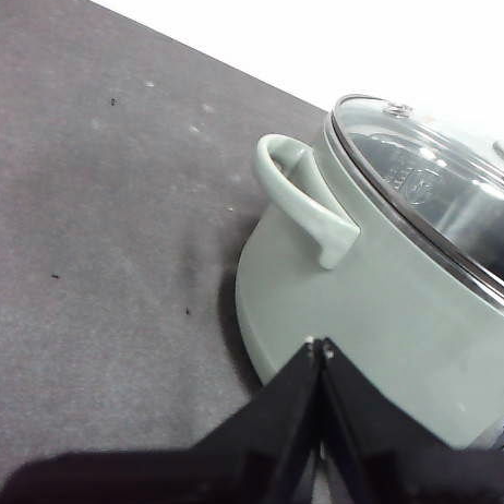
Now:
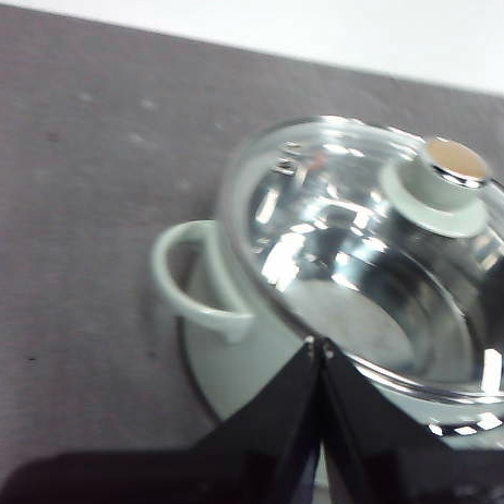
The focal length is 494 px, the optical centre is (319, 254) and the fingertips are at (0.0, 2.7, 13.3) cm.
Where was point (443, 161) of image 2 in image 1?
out of view
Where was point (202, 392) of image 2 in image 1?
[247, 350]
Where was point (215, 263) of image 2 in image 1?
[316, 175]
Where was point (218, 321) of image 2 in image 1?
[322, 222]
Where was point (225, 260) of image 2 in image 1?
[328, 174]
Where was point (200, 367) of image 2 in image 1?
[256, 315]
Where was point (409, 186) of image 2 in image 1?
out of view
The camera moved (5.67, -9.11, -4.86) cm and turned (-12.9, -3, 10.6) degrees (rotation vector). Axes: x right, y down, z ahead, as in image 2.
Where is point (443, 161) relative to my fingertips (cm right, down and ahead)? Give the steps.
Same point in image 1: out of view, so can't triangulate
Depth by eye: about 27.3 cm
Right of the camera = (x - centre x) * depth / focal length = (443 - 319) * 27.3 / 494 = 6.9 cm
Down from the camera = (y - centre y) * depth / focal length = (161 - 254) * 27.3 / 494 = -5.1 cm
Offset = (right, down, depth) - fingertips = (6.9, -5.1, 27.3) - (0.0, 2.7, 13.3) = (6.9, -7.8, 14.0) cm
Between the fingers? no
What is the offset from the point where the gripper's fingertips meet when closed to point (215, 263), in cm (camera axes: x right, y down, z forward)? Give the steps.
Same point in image 1: (316, 175)
Lens distortion: small
With the camera's turn undone = (316, 175) rotated by (12.9, 3, -10.6) degrees = (316, 55)
Shift in y = 55 - 263 = -208 px
Pixels from centre = 55 - 254 = -199 px
Depth = (focal length * move down - pixels from centre * move ahead) / shift = (494 * (-9.11) - (-199) * (-4.86)) / (-208) = (-4500.34 - 967.14) / (-208) = -5467.48 / (-208) = 26.3 cm
Right of the camera = (x - centre x) * depth / focal length = (215 - 319) * 26.3 / 494 = -5.5 cm
Down from the camera = (y - centre y) * depth / focal length = (263 - 254) * 26.3 / 494 = 0.5 cm
Offset = (right, down, depth) - fingertips = (-5.5, 0.5, 26.3) - (0.0, 2.7, 13.3) = (-5.5, -2.2, 13.0) cm
Between the fingers? no
